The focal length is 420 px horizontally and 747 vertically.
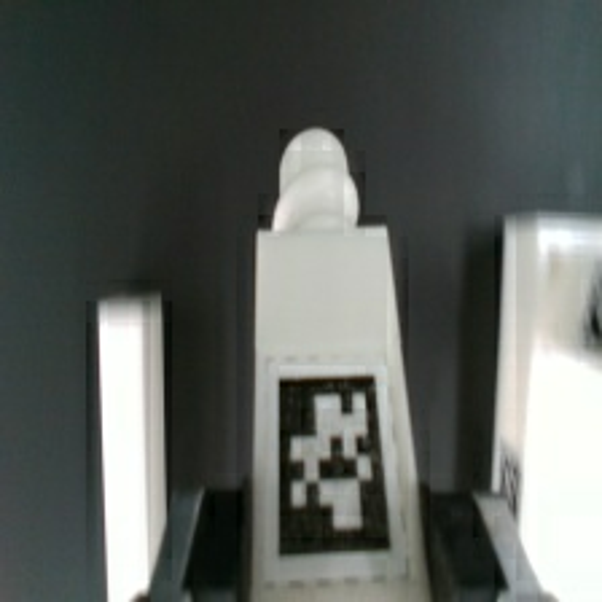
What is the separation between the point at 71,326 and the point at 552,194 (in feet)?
0.84

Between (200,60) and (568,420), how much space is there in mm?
225

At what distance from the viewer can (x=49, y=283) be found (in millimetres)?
218

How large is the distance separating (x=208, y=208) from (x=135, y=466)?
7.9 centimetres

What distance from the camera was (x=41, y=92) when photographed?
0.708 ft

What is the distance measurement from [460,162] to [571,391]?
0.304 ft

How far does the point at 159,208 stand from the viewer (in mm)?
220

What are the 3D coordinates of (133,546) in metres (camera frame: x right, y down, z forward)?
(-0.078, 0.064, 0.194)

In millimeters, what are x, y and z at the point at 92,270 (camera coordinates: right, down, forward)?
(-109, -8, 219)

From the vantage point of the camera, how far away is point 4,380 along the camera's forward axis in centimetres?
21.7

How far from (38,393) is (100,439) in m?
0.03

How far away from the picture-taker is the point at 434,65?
0.742ft

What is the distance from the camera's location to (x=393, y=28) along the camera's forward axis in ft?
0.74

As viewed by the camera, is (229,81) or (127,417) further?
(229,81)

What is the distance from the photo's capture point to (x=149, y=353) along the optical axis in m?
0.20

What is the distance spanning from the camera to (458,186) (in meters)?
0.23

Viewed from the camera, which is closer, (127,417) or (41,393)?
(127,417)

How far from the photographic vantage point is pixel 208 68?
22.0 centimetres

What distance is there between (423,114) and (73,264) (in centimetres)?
18.7

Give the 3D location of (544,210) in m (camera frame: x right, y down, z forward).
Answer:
(0.129, -0.026, 0.231)

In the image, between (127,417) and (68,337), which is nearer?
(127,417)
